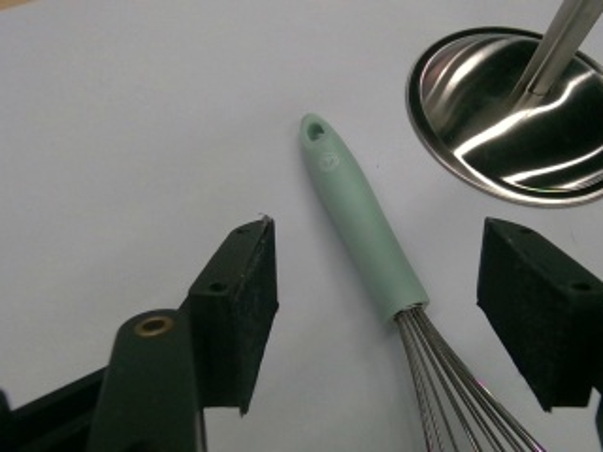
Input: How far back from the lens is point (x=106, y=70)? Answer in metres. Tell me briefly.
Output: I'd estimate 0.302 m.
Input: Seen from the camera, which is farther off, point (x=583, y=426) or point (x=29, y=95)? Tell me briefly.
Output: Point (x=29, y=95) is further.
Input: Is the distance from the camera to point (x=59, y=91) greater than the distance to point (x=370, y=409)? Answer yes or no.
Output: Yes
